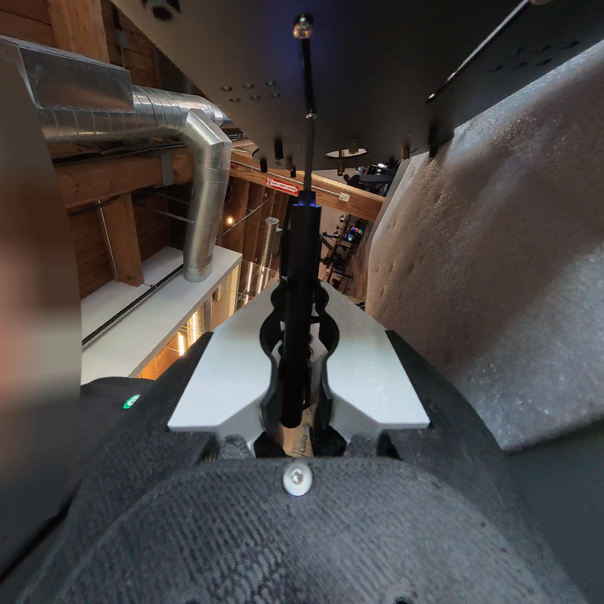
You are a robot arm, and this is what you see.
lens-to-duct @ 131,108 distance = 1847mm
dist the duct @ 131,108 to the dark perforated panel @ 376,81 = 2542mm
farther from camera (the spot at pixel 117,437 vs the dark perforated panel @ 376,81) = The dark perforated panel @ 376,81
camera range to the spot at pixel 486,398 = 81mm
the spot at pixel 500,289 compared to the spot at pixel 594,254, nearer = The spot at pixel 594,254
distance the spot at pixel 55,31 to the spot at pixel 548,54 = 3200mm
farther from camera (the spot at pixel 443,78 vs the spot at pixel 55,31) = The spot at pixel 55,31
